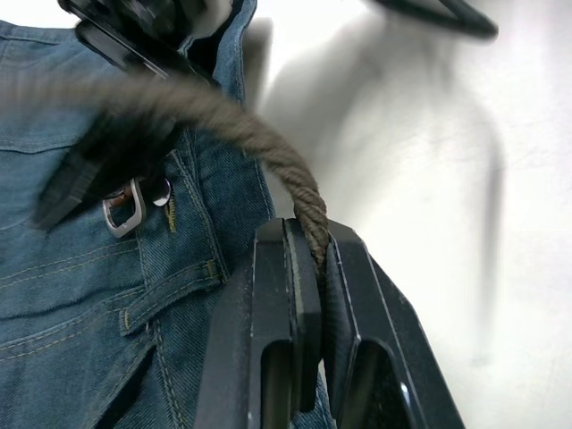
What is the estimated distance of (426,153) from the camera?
0.179 metres

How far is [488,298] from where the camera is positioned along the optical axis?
0.450 feet

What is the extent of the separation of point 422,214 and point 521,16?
14.7 centimetres

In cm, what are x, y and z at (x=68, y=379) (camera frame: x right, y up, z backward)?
(-10.0, -7.7, -16.1)

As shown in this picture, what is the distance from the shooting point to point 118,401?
150 mm

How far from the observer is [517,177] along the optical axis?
0.523ft

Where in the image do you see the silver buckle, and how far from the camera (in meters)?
(121, 207), 0.200 meters

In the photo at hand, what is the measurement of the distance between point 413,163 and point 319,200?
11.6 cm

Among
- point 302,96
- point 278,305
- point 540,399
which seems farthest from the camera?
point 302,96

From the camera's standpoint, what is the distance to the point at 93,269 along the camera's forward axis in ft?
0.621

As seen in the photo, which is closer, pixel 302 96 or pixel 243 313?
pixel 243 313

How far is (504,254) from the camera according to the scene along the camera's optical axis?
144mm

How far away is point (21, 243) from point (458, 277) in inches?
9.52

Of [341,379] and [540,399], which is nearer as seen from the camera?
[341,379]

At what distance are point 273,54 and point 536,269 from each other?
208mm

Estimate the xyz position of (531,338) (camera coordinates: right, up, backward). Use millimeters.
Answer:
(91, -46, -126)

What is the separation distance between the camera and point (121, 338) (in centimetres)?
16.4

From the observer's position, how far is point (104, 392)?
0.153 meters
